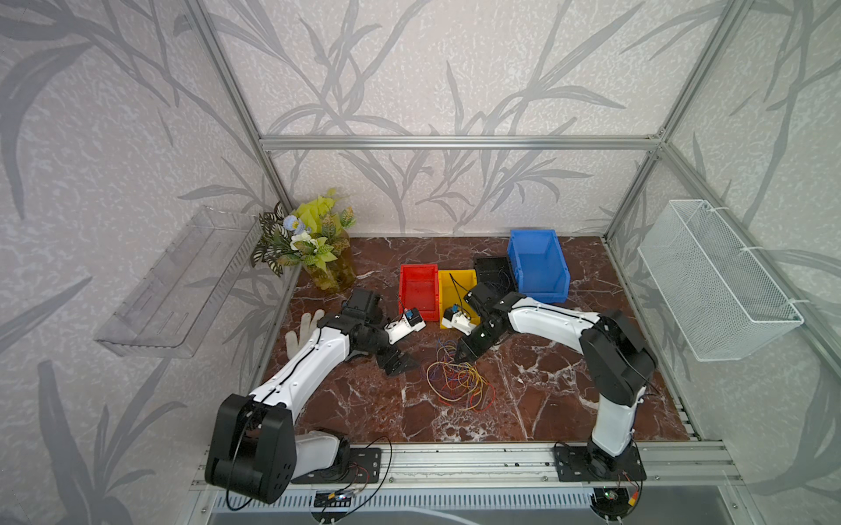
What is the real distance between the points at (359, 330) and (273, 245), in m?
0.440
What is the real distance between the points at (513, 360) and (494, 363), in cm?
5.6
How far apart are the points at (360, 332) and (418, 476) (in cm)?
38.4
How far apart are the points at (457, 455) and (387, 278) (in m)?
0.576
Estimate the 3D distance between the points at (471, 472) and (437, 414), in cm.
15.1
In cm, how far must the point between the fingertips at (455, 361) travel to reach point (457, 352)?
3.6
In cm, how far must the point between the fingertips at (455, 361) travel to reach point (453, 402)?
10.4
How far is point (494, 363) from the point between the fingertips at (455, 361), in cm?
12.3
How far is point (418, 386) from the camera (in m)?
0.874
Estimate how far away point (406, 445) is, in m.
0.784
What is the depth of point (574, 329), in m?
0.536
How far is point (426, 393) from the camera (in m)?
0.857
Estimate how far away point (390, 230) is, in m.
1.261
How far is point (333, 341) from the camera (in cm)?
56.4
